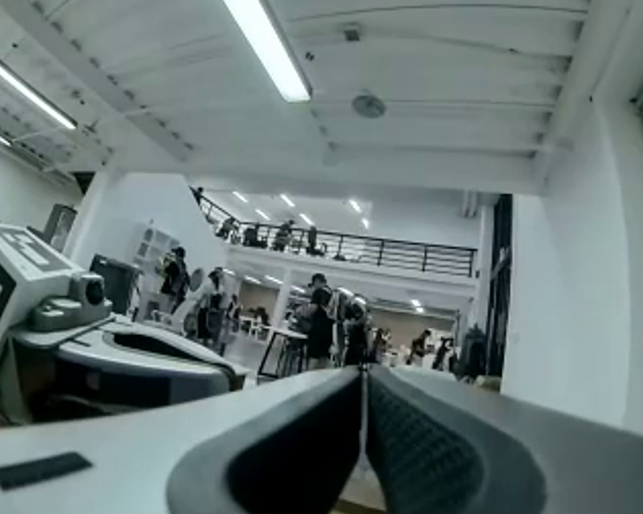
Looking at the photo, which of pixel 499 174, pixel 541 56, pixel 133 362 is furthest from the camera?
pixel 499 174

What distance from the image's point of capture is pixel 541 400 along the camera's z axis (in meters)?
1.737

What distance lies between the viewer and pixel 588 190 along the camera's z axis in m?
1.323

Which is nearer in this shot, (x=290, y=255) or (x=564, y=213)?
(x=564, y=213)

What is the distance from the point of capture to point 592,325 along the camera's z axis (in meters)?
1.190

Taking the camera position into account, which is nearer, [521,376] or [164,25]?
[164,25]

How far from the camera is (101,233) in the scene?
431.9cm

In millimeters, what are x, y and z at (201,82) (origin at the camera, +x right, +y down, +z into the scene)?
(-1090, -1480, 2378)

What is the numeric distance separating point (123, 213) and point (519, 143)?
5337mm

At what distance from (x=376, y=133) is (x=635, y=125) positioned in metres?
1.937

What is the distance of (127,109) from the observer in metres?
2.827

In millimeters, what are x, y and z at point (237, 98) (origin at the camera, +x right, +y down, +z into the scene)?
(-773, -1376, 2500)

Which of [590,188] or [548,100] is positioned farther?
[548,100]

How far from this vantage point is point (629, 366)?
82.3 cm

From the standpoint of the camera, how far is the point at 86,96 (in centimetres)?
274.8

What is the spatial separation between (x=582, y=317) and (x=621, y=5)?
1570 mm

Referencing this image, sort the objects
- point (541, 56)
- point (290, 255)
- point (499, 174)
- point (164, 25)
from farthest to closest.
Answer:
point (290, 255), point (499, 174), point (164, 25), point (541, 56)

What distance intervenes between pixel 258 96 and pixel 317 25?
97.1 cm

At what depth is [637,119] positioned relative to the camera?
0.984m

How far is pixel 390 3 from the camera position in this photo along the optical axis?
1303 millimetres

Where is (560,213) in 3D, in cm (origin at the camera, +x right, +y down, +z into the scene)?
(168.2, -27.4, 178.3)

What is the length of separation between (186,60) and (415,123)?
1.947 metres

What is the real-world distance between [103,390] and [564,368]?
6.914 ft
